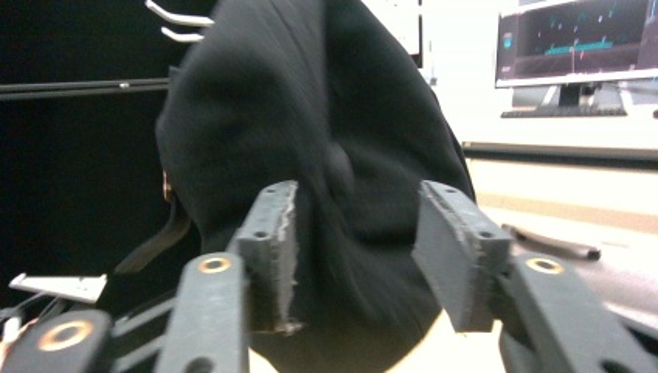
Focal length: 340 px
> In this photo, does the monitor at column 579, row 38 lie less than 1 m from the point the shot was taken from?
(A) No
(B) Yes
A
> does pixel column 612, row 101 sit further than 0.75 m away from the lens
(A) Yes
(B) No
A
> Can you tell me which is farther away, pixel column 112, row 95 or pixel column 551, row 87?
(A) pixel column 112, row 95
(B) pixel column 551, row 87
B
> What distance is there between pixel column 517, row 207 and the monitor at column 579, row 38?
(A) 0.72 m
(B) 1.72 m
(C) 1.11 m
A
> Does pixel column 537, row 70 lie farther from the camera than pixel column 523, row 167?
(A) Yes
(B) No
A
> Camera-to-pixel column 517, row 207 range?
(A) 2.15 m
(B) 1.33 m
B
> How long would a straight line from pixel column 585, row 195 to pixel column 612, row 101 be?
(A) 0.58 m
(B) 0.98 m
A
